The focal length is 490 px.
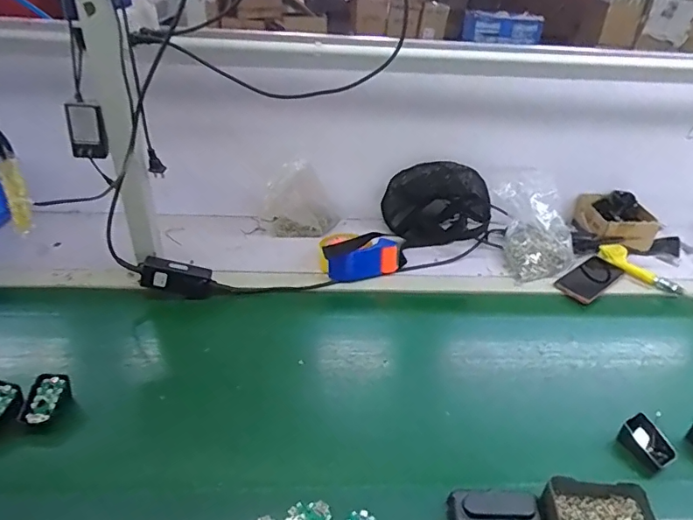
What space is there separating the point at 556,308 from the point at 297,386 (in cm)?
53.6

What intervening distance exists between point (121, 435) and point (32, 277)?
17.84 inches

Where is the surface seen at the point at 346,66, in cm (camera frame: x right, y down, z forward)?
(0.0, -42.5, 107.2)

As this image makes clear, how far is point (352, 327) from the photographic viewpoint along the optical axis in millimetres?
843

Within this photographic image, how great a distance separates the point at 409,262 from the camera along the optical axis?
1.007m

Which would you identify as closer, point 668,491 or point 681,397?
point 668,491

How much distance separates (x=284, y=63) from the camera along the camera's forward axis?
1.000 metres

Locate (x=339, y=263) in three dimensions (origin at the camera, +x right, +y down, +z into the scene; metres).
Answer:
(-0.014, 0.008, 0.935)

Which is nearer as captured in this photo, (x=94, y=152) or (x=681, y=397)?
(x=94, y=152)

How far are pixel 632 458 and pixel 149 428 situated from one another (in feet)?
2.199

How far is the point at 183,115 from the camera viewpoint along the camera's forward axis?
1021 mm

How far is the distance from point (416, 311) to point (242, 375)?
334 millimetres

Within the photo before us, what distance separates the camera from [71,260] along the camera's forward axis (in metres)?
1.074

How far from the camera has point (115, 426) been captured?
2.250ft

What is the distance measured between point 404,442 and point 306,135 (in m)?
0.802

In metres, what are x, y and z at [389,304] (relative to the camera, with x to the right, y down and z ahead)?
(0.082, 0.083, 0.920)

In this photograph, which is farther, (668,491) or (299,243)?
(299,243)

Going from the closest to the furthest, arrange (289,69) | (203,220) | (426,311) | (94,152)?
(94,152) → (426,311) → (289,69) → (203,220)

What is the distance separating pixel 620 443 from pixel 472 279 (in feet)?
1.351

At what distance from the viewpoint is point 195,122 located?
105.5 centimetres

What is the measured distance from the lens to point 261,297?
919mm

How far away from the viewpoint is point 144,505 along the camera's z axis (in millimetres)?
595

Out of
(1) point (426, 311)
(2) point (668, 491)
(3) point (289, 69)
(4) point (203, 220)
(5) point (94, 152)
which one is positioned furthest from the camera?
(4) point (203, 220)
